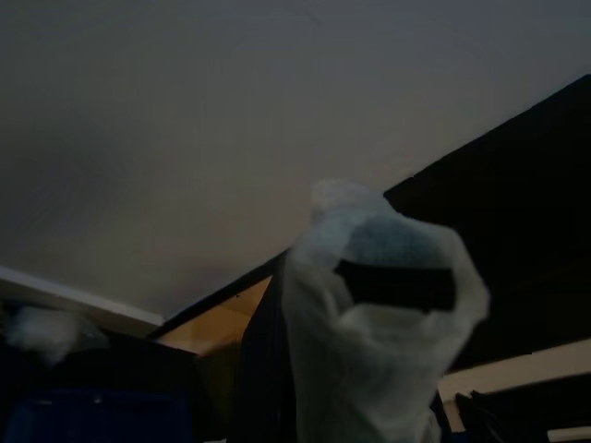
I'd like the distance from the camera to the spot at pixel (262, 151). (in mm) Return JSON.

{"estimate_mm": 390}

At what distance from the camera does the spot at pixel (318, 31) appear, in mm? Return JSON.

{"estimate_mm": 302}

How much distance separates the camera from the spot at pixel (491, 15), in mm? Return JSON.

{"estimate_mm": 295}

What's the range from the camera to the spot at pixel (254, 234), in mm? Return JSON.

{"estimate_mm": 489}

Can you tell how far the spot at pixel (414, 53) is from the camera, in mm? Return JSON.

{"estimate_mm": 321}

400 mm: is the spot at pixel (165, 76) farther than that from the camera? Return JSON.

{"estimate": false}

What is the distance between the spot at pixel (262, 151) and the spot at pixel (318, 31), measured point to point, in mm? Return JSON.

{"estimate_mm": 131}

